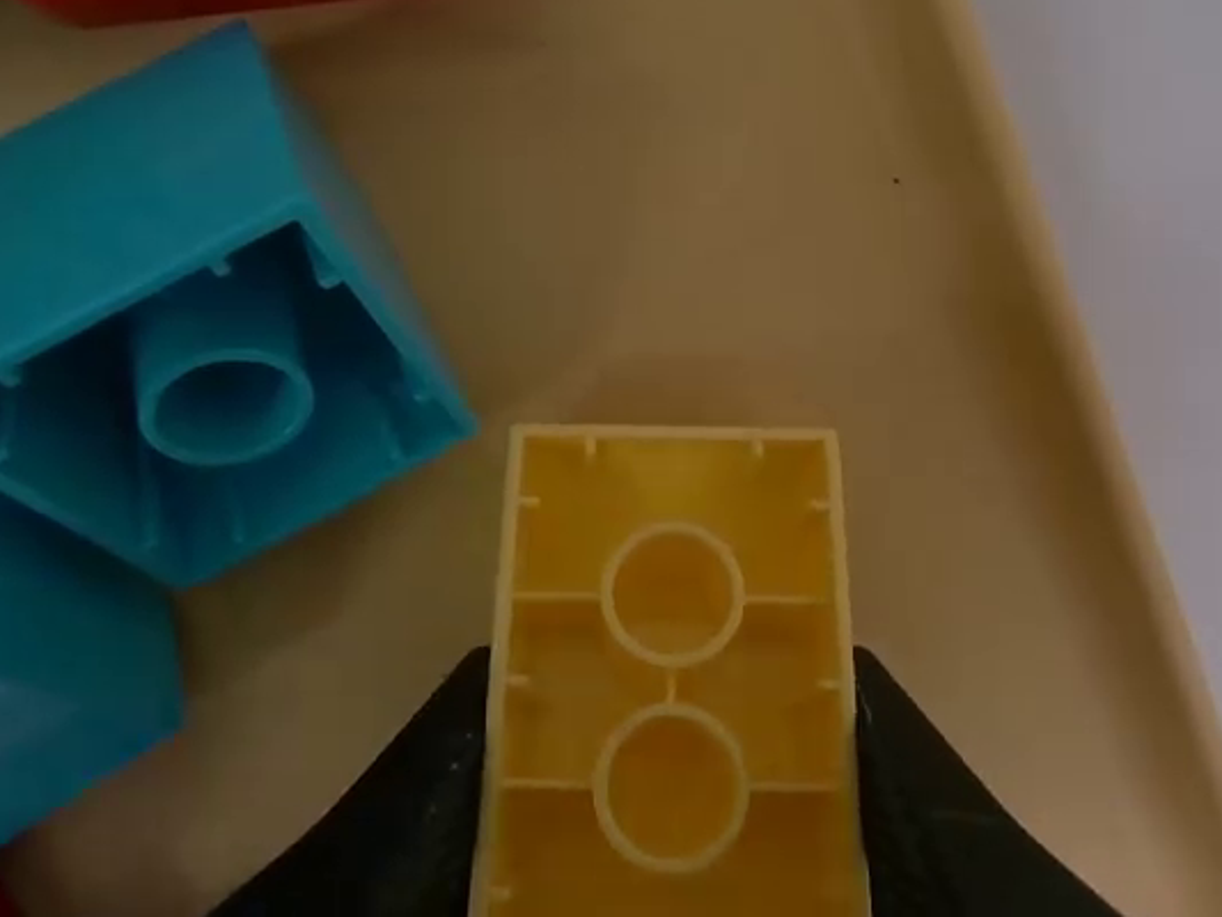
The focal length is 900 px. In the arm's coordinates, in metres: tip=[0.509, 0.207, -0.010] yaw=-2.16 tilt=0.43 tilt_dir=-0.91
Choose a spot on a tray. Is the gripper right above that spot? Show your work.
Tray: pixel (1046, 301)
Spot straight below the gripper: (657, 700)
Offset right in the picture ≈ 0.045 m
Offset up in the picture ≈ 0.042 m
Picture right, in the arm's axes = (cos(yaw), sin(yaw)) = (cos(-2.16), sin(-2.16)) = (-0.556, -0.831)
Picture up, in the arm's axes = (-sin(yaw), cos(yaw)) = (0.831, -0.556)
Move = offset right × picture right + offset up × picture up = 0.045 × (-0.556, -0.831) + 0.042 × (0.831, -0.556) = (0.010, -0.061) m
Goal = tip + move = (0.509, 0.207) + (0.010, -0.061) = (0.519, 0.146) m
Distance to move = √(0.010² + (-0.061)²) = 0.062 m
Lined up (within 0.02 m)? 0.062 ≥ 0.02, so no
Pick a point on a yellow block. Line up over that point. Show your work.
Yellow block: pixel (670, 670)
Spot straight below the gripper: (657, 700)
Offset right in the picture ≈ -0.001 m
Offset up in the picture ≈ 0.009 m
Picture right, in the arm's axes = (cos(yaw), sin(yaw)) = (cos(-2.16), sin(-2.16)) = (-0.556, -0.831)
Picture up, in the arm's axes = (-sin(yaw), cos(yaw)) = (0.831, -0.556)
Move = offset right × picture right + offset up × picture up = -0.001 × (-0.556, -0.831) + 0.009 × (0.831, -0.556) = (0.008, -0.004) m
Goal = tip + move = (0.509, 0.207) + (0.008, -0.004) = (0.517, 0.203) m
Distance to move = √(0.008² + (-0.004)²) = 0.009 m
Lined up before the move (within 0.02 m)? 0.009 < 0.02, so yes
